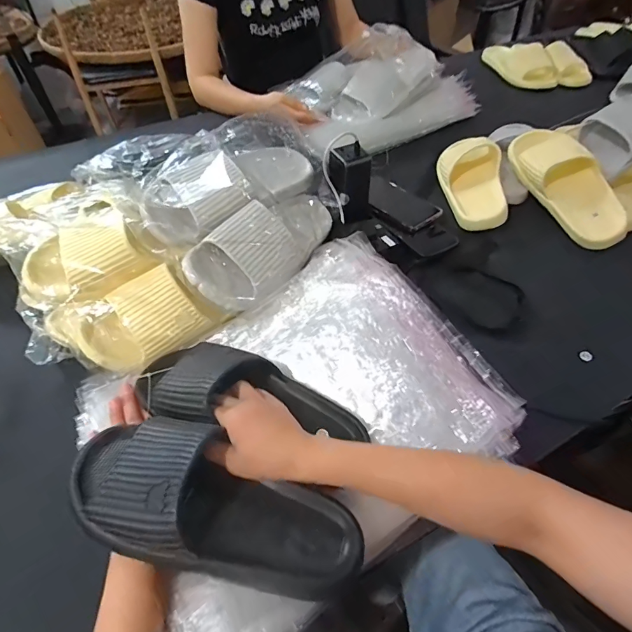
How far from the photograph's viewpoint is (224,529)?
0.357 metres

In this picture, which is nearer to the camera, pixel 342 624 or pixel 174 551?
pixel 174 551

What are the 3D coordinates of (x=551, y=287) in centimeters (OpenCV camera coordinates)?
(34.6, -4.2, 58.2)

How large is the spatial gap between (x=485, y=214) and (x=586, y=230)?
0.169 metres

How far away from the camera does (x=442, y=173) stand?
0.780 meters

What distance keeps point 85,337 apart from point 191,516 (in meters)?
0.255

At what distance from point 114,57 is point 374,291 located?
2.574 meters

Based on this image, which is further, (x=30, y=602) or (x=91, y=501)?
(x=30, y=602)

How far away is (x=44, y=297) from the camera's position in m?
0.476

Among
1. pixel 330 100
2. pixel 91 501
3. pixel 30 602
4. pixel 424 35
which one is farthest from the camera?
pixel 424 35

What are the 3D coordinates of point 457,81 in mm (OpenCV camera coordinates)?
(330, -544, 936)

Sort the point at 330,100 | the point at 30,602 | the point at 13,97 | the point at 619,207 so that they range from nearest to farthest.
1. the point at 30,602
2. the point at 619,207
3. the point at 330,100
4. the point at 13,97

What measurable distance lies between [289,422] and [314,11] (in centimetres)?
114.0

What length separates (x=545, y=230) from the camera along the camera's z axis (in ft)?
2.237

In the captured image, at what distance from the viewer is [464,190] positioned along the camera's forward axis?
28.33 inches

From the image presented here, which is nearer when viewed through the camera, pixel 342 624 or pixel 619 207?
pixel 619 207

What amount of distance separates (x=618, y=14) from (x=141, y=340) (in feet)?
7.537

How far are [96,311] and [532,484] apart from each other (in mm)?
487

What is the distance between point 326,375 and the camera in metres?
0.473

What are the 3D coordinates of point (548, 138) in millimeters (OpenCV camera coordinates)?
(416, -317, 716)

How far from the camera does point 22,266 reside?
47.5 centimetres

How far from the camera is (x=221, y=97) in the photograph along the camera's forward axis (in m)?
0.981

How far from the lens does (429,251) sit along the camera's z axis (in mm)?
632
